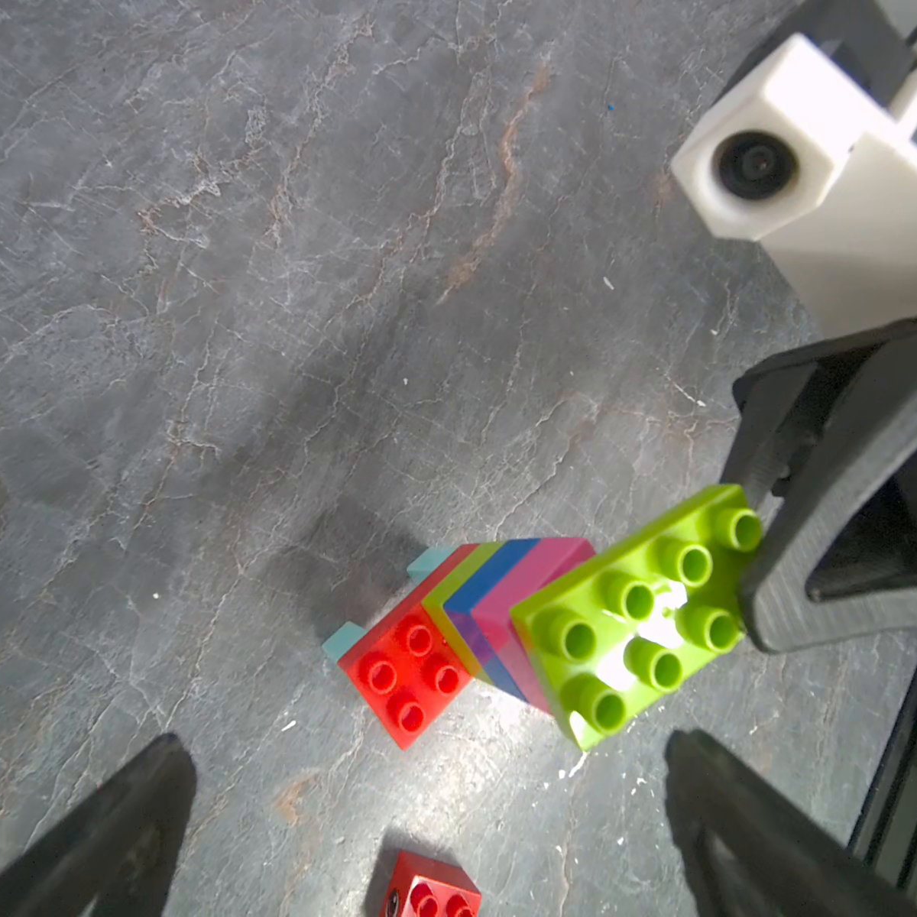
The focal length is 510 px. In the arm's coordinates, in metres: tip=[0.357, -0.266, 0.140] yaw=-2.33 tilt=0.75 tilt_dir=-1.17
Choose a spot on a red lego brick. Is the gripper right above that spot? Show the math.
Red lego brick: pixel (405, 670)
Going straight down, the gripper lands at: (345, 677)
Offset right in the picture ≈ 0.019 m
Offset up in the picture ≈ 0.002 m
Picture right, in the arm's axes = (cos(yaw), sin(yaw)) = (cos(-2.33), sin(-2.33)) = (-0.688, -0.725)
Picture up, in the arm's axes = (-sin(yaw), cos(yaw)) = (0.725, -0.688)
Move = offset right × picture right + offset up × picture up = 0.019 × (-0.688, -0.725) + 0.002 × (0.725, -0.688) = (-0.012, -0.015) m
New position = tip + move = (0.357, -0.266) + (-0.012, -0.015) = (0.345, -0.281) m
Length of the move = √((-0.012)² + (-0.015)²) = 0.019 m
Lined up (within 0.02 m)? 0.019 < 0.02, so yes
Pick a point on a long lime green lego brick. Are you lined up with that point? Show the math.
Long lime green lego brick: pixel (634, 613)
Going straight down, the gripper lands at: (345, 677)
Offset right in the picture ≈ 0.049 m
Offset up in the picture ≈ 0.023 m
Picture right, in the arm's axes = (cos(yaw), sin(yaw)) = (cos(-2.33), sin(-2.33)) = (-0.688, -0.725)
Picture up, in the arm's axes = (-sin(yaw), cos(yaw)) = (0.725, -0.688)
Move = offset right × picture right + offset up × picture up = 0.049 × (-0.688, -0.725) + 0.023 × (0.725, -0.688) = (-0.017, -0.051) m
New position = tip + move = (0.357, -0.266) + (-0.017, -0.051) = (0.340, -0.317) m
Length of the move = √((-0.017)² + (-0.051)²) = 0.054 m
Lined up (within 0.02 m)? 0.054 ≥ 0.02, so no
